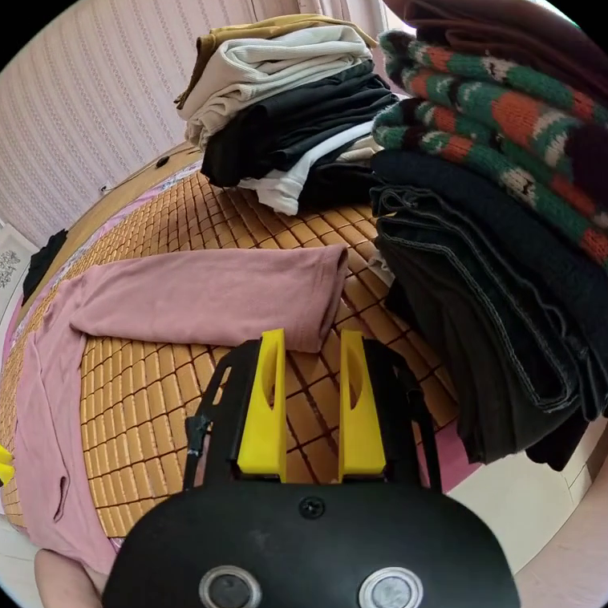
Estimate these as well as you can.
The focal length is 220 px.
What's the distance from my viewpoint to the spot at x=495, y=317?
9.4cm

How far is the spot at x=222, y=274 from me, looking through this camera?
26.6cm

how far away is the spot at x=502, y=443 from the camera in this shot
8.3cm

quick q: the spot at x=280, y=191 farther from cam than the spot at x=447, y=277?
Yes

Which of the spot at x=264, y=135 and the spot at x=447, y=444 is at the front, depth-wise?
The spot at x=447, y=444

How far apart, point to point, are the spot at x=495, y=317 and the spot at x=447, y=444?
11.0cm

